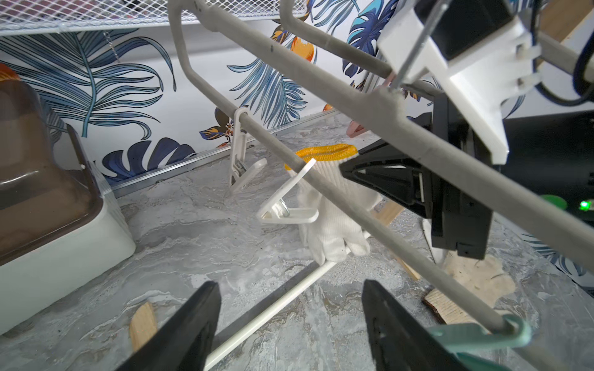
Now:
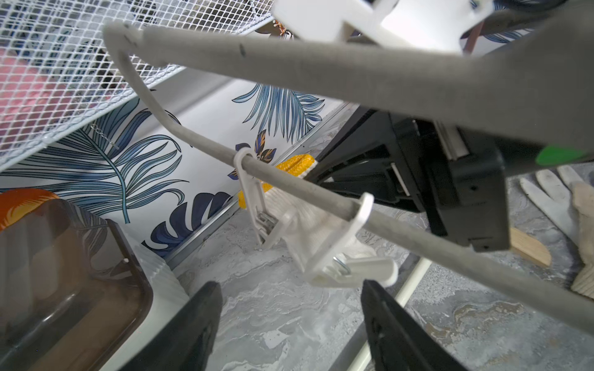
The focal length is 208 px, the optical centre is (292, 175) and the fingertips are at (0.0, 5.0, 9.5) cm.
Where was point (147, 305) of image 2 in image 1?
[94, 212]
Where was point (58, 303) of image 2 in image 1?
[18, 174]
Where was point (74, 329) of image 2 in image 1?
[23, 204]
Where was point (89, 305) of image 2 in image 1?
[44, 189]
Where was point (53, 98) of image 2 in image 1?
out of view
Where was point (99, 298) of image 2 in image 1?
[55, 186]
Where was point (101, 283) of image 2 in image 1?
[59, 175]
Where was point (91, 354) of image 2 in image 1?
[25, 236]
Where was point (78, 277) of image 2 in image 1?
[42, 159]
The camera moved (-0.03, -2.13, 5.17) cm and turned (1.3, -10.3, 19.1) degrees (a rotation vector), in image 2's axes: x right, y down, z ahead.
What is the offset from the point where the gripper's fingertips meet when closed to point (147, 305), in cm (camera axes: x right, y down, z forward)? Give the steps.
In image 1: (94, 212)
Lens distortion: small, but non-square pixels can throw off triangulation
Depth ~ 23.1 cm
Right of the camera ~ -16.2 cm
Down from the camera ~ 13.6 cm
Offset = (right, down, depth) - fingertips = (-16.2, 13.6, 23.1) - (0.0, 5.0, 9.5) = (-16.2, 8.6, 13.6) cm
Between the fingers? no
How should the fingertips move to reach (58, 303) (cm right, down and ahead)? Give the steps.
In image 1: (18, 174)
Lens distortion: small, but non-square pixels can throw off triangulation
Depth ~ 17.2 cm
Right of the camera ~ -19.4 cm
Down from the camera ~ 10.0 cm
Offset = (right, down, depth) - fingertips = (-19.4, 10.0, 17.2) - (0.0, 5.0, 9.5) = (-19.4, 5.0, 7.7) cm
Between the fingers? no
